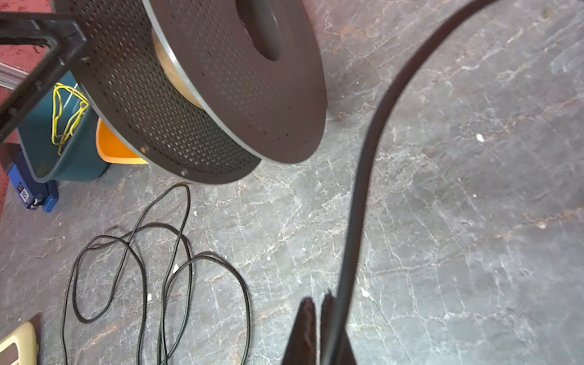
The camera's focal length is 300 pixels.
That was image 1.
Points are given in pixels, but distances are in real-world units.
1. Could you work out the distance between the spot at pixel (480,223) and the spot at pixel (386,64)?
5.7 inches.
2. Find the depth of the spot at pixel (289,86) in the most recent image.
9.3 inches.
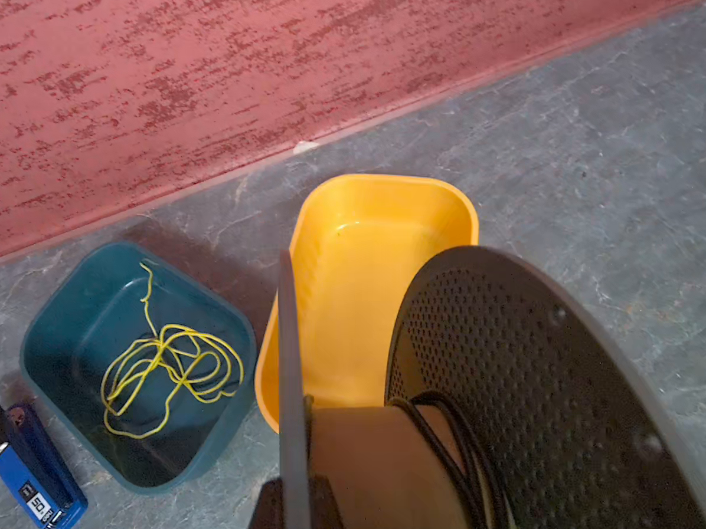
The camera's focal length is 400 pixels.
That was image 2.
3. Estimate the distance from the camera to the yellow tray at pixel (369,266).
16.9 inches.
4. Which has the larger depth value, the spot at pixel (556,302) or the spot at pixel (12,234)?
The spot at pixel (12,234).
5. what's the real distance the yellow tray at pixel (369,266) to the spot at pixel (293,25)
9.7 inches.
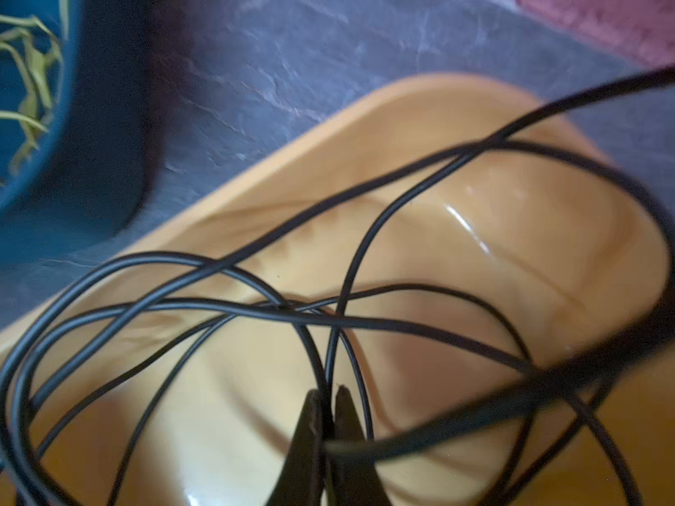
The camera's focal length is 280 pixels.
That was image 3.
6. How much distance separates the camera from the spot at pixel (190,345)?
5.6 inches.
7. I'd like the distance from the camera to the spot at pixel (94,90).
4.5 inches.
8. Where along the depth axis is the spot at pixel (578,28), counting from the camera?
7.7 inches.
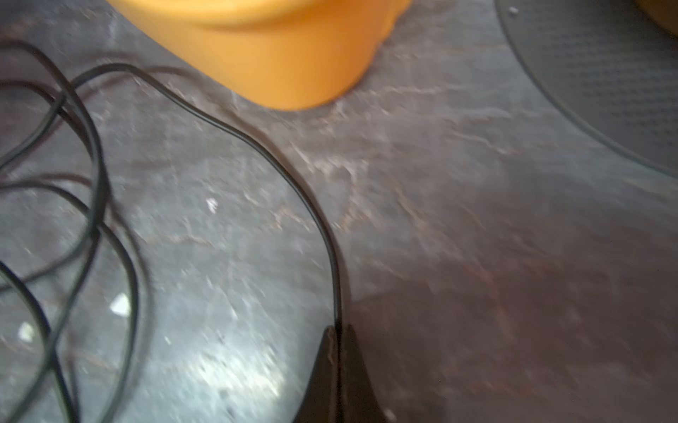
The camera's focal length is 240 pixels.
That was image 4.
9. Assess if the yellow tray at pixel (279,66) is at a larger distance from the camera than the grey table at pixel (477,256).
No.
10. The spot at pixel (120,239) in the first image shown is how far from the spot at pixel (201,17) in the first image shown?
12.8 inches.
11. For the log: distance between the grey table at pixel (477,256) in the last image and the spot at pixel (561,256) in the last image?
1.3 inches.
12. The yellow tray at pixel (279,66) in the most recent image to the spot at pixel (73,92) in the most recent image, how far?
5.0 inches.
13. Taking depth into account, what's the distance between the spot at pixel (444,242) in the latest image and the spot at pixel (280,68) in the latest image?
3.5 inches.
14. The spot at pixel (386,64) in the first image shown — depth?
10.3 inches.
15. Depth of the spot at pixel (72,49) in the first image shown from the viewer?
6.0 inches.
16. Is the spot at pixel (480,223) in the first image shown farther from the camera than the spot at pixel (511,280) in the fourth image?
Yes.
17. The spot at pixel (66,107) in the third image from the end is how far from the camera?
15.4 inches.
